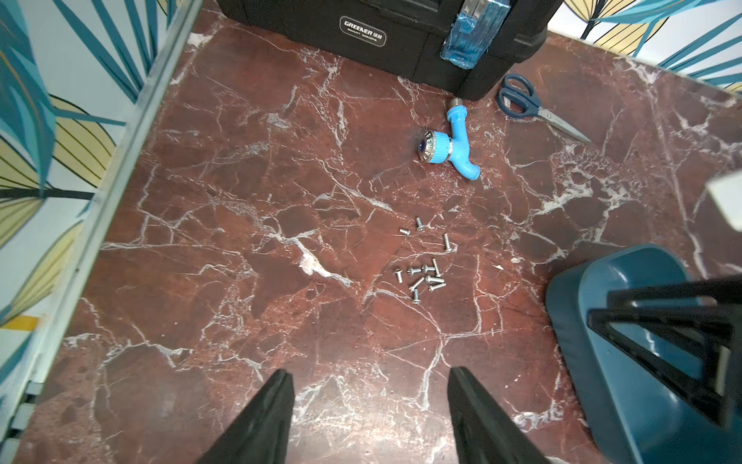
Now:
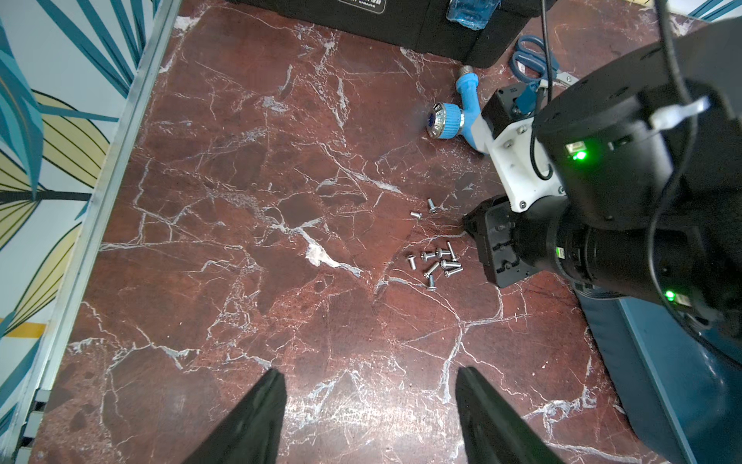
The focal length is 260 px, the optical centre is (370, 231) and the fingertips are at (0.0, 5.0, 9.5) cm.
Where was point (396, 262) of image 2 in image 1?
[384, 275]
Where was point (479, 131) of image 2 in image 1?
[466, 158]
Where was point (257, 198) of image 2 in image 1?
[256, 208]
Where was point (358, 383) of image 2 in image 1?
[342, 388]
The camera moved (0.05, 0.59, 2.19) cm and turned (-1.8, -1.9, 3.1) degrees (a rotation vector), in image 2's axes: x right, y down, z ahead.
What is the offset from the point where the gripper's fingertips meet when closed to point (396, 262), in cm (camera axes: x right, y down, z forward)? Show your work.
In image 1: (384, 275)
Lens distortion: small
With the camera's turn undone = (384, 275) rotated by (1.8, 1.9, -3.1) degrees = (395, 266)
Disparity in y = 266 - 262 = 4 px, too small to triangulate
Depth ≈ 30.3 cm
Right of the camera ≈ 3.0 cm
Down from the camera ≈ 3.3 cm
From the fingertips = (right, down, depth) - fingertips = (3.0, 3.3, 30.3) - (0.0, 5.0, 9.5) = (3.0, -1.7, 20.8) cm
Would the fingertips close on that exact spot? no
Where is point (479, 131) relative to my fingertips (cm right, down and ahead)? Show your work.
In image 1: (466, 158)
Lens distortion: small, but non-square pixels can throw off triangulation
Depth ≈ 23.5 cm
Right of the camera ≈ 9.9 cm
Down from the camera ≈ -8.5 cm
From the fingertips = (right, down, depth) - fingertips = (9.9, -8.5, 23.5) - (0.0, 5.0, 9.5) = (9.9, -13.5, 14.0) cm
Would the fingertips close on that exact spot? no
